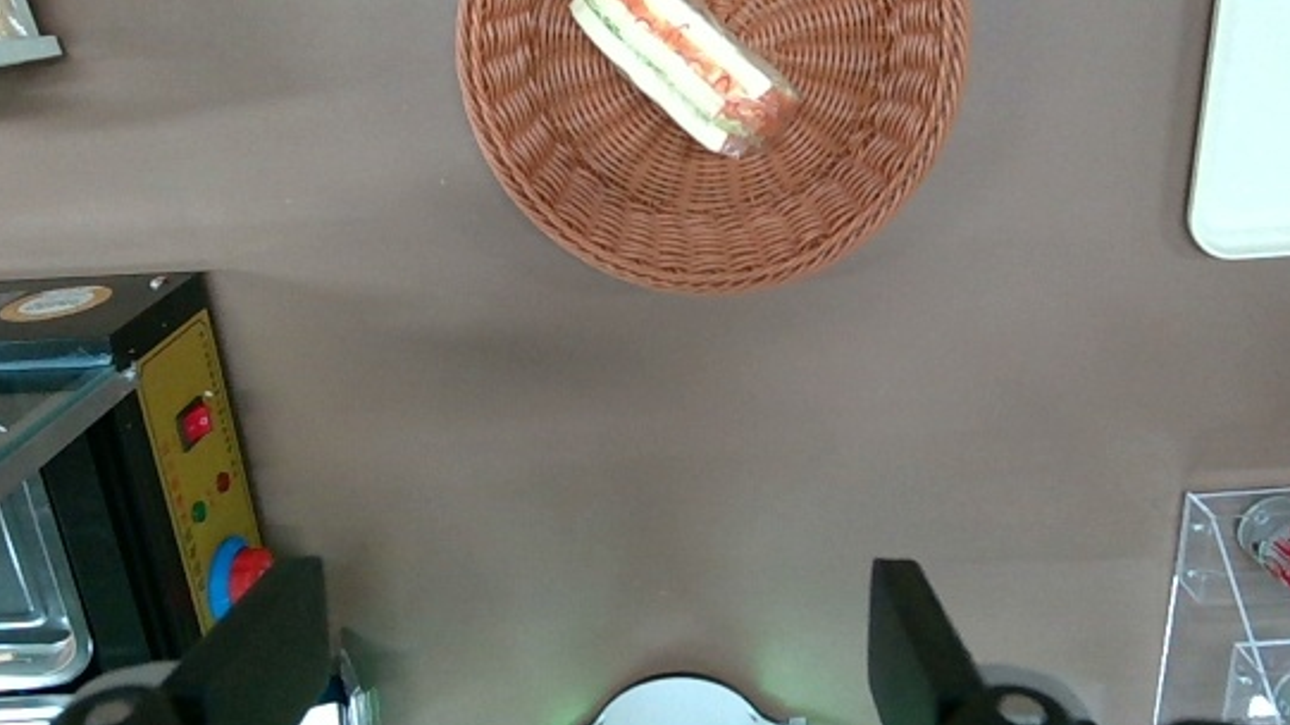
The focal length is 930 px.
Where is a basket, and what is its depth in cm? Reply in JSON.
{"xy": [621, 206], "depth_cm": 58.9}
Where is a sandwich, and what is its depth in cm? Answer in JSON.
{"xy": [673, 51], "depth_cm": 48.4}
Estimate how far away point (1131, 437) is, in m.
0.671
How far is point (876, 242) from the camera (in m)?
0.622
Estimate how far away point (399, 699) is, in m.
0.736
